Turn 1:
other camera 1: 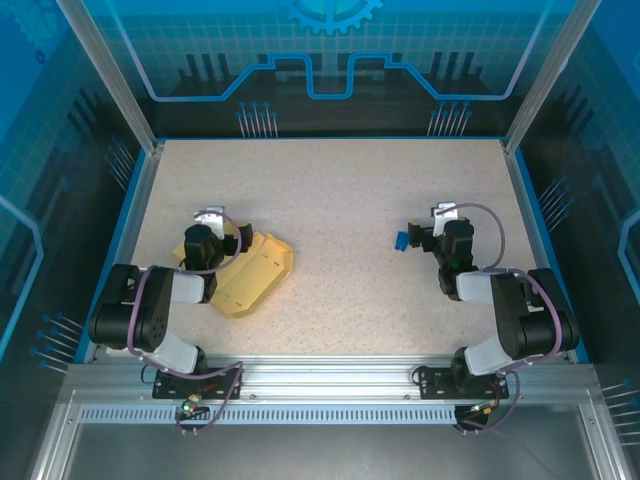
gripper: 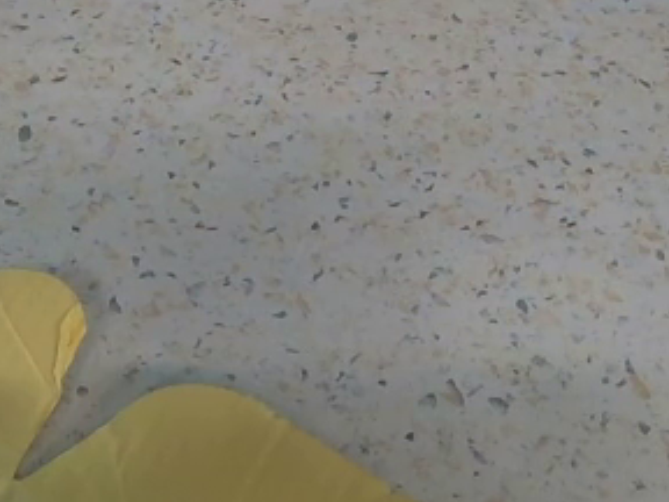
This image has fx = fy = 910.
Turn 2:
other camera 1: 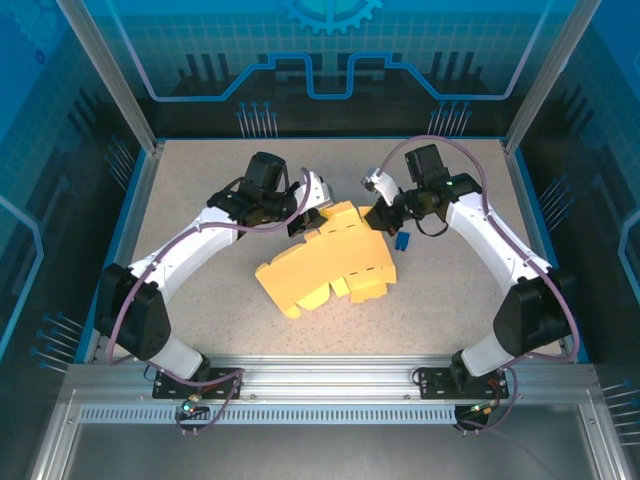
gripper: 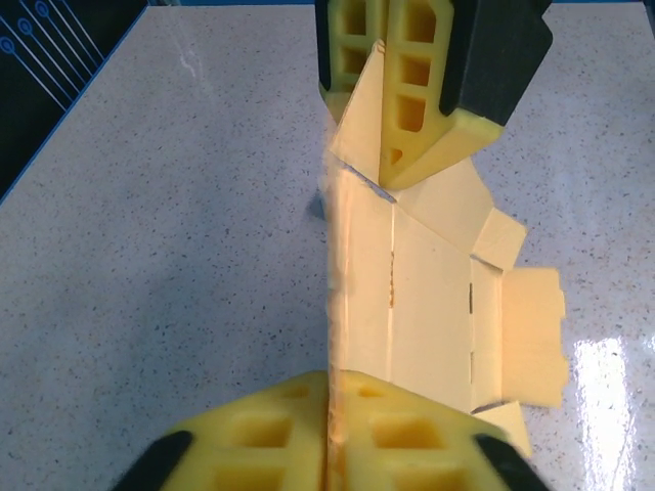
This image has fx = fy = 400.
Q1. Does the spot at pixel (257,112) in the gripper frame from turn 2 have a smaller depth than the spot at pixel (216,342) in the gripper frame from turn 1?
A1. no

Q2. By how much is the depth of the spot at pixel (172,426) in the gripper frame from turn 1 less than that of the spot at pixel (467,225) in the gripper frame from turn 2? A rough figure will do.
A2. 0.06 m

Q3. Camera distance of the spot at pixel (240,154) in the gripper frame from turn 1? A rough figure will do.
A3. 0.23 m

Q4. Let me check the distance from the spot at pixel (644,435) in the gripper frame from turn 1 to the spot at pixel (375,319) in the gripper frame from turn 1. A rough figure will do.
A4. 0.06 m

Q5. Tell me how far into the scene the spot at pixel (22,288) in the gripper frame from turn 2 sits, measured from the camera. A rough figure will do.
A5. 0.39 m

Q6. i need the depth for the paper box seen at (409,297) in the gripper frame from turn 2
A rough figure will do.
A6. 0.16 m

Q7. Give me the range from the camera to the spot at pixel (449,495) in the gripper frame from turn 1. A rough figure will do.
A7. 0.18 m

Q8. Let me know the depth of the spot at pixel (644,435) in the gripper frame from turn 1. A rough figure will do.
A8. 0.19 m

